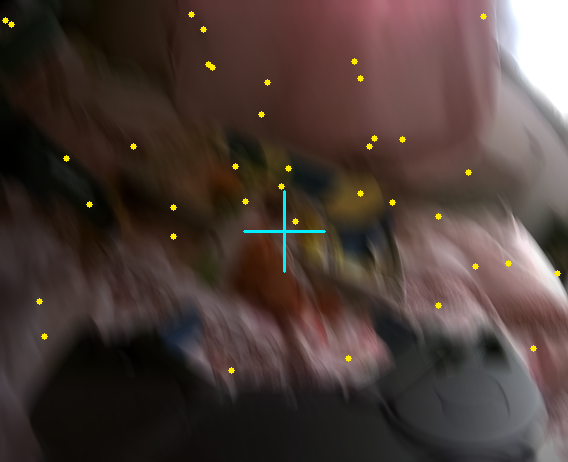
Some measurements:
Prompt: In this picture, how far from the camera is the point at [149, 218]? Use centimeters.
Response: 26.7

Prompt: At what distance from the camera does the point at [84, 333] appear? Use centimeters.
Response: 7.1

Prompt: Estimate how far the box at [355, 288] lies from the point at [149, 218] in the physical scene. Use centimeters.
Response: 23.7

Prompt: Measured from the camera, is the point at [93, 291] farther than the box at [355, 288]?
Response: no

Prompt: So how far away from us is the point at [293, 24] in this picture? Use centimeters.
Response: 46.9

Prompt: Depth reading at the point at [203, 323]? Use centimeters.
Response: 20.5

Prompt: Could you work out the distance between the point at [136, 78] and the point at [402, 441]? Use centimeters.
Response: 98.0

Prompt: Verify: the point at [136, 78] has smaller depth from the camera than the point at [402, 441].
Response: no

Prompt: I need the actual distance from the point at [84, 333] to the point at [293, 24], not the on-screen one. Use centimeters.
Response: 69.0

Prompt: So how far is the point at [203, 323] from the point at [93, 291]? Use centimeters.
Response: 10.2

